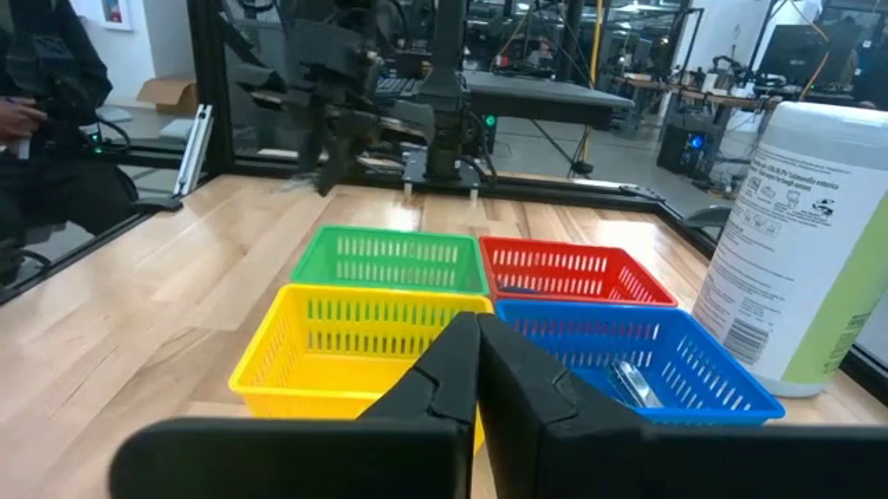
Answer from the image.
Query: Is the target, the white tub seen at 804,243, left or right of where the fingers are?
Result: right
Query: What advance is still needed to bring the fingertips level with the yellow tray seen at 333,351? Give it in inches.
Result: 7.9
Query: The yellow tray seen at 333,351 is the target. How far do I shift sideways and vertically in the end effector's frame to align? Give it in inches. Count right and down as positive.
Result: -3.6, 5.3
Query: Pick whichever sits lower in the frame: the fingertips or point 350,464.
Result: point 350,464
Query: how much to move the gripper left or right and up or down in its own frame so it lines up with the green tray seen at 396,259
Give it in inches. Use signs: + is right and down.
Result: -2.2, 4.2
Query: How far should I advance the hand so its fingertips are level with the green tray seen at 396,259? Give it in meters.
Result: 0.315
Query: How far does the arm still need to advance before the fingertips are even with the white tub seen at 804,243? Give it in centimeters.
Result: 19.5
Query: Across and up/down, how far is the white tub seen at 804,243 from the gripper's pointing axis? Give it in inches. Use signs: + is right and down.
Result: 9.5, 1.8
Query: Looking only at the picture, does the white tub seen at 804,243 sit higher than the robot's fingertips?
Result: yes
